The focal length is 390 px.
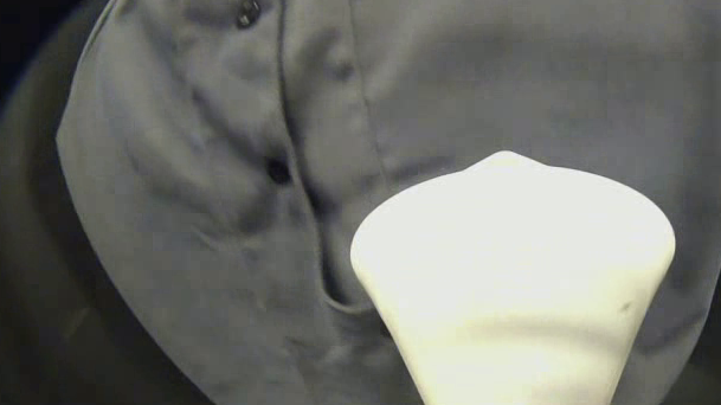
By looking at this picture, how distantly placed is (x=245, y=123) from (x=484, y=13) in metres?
0.129

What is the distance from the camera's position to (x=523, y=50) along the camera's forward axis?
0.144 metres

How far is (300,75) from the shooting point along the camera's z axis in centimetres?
18.7

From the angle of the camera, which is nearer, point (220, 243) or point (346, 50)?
point (346, 50)

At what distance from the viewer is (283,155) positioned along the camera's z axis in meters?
0.200

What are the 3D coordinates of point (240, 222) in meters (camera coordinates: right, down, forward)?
(-0.071, 0.009, 0.220)

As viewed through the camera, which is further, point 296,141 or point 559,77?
point 296,141

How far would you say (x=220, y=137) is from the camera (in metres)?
0.212

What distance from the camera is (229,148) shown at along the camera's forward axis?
0.212 meters

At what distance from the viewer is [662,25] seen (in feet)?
0.373

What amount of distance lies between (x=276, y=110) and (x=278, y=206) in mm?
58

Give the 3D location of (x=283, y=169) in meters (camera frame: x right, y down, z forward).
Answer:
(-0.042, -0.021, 0.204)

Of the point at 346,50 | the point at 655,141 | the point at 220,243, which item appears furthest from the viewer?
the point at 220,243

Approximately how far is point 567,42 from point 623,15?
0.095ft

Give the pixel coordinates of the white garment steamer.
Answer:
(513, 327)

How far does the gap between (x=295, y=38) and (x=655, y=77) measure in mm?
166

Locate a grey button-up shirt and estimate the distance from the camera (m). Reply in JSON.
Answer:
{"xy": [489, 43], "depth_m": 0.149}

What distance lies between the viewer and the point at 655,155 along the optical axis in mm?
132

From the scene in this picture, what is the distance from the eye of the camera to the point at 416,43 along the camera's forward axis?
16.2cm
